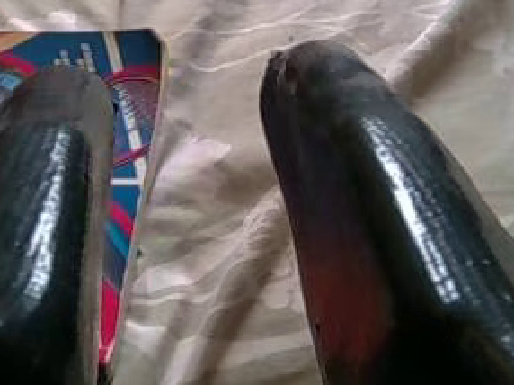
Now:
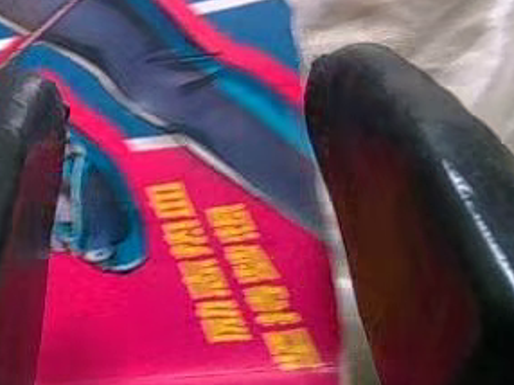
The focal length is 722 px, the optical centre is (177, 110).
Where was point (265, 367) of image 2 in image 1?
hidden
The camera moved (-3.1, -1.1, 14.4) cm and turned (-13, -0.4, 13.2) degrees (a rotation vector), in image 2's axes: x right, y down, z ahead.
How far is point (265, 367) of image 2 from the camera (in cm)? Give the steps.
Match in image 1: hidden, so can't triangulate
Estimated depth ≈ 10.8 cm
